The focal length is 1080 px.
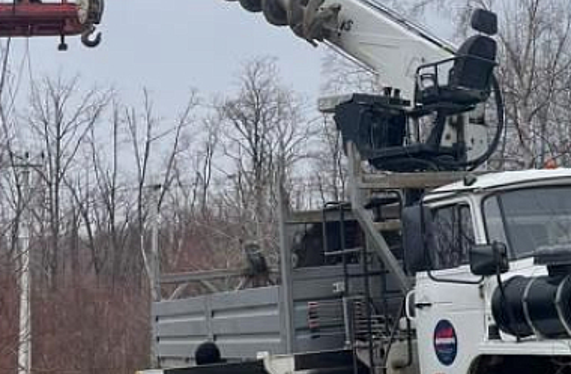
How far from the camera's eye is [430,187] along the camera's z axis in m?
7.87

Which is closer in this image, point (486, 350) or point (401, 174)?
point (486, 350)

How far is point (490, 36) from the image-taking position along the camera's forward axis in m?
9.11

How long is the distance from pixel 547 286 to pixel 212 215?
104 feet

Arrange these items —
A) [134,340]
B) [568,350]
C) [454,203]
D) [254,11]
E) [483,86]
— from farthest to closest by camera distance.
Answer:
[134,340] → [254,11] → [483,86] → [454,203] → [568,350]

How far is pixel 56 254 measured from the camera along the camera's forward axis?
3516cm

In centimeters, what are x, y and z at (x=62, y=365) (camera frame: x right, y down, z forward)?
(-555, 448, 2759)

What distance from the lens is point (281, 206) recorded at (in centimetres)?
838

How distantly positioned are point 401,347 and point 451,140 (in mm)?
2029

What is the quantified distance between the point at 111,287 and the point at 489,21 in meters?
24.8

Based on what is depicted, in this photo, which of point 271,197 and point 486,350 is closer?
point 486,350

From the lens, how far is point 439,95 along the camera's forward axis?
855cm

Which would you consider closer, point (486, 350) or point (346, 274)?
point (486, 350)

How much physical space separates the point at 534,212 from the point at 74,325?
77.2 feet

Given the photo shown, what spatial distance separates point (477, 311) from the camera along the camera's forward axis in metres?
6.37

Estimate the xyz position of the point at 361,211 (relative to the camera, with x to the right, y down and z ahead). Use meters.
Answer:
(0.54, 0.17, 7.68)

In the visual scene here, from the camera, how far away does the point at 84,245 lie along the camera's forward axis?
41204 mm

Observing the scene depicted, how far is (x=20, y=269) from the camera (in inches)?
364

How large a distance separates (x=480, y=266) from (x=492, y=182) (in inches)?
37.1

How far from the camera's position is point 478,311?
636 cm

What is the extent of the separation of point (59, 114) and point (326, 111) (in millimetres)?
30881

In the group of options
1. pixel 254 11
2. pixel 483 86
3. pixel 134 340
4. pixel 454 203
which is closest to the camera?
pixel 454 203

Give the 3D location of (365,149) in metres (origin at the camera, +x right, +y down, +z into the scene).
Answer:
(0.62, -0.29, 8.32)
